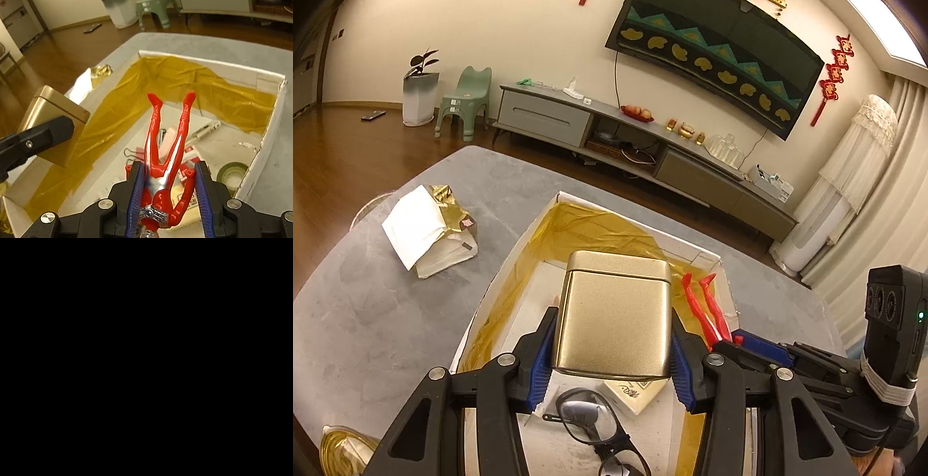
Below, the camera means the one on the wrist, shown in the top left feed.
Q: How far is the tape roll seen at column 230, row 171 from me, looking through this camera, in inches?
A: I'd estimate 9.2in.
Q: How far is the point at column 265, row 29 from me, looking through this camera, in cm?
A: Roughly 120.6cm.
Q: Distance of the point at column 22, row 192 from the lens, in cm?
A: 21.8cm or so.
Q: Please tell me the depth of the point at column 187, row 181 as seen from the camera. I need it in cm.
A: 11.7cm from the camera.
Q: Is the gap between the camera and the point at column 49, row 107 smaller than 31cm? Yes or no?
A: yes
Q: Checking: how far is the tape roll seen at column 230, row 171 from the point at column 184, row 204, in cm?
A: About 14.9cm.
